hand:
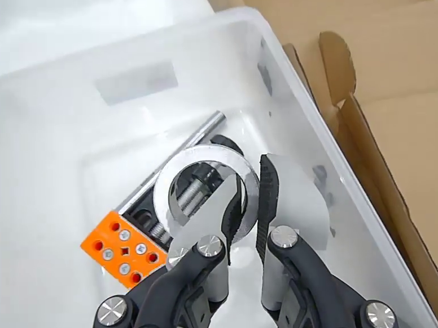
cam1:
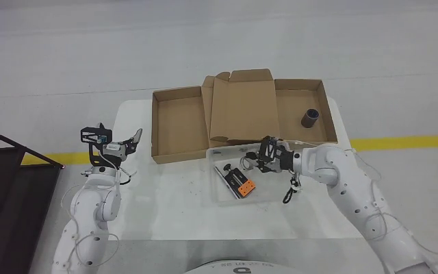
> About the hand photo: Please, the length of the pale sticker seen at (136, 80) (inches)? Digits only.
2.3
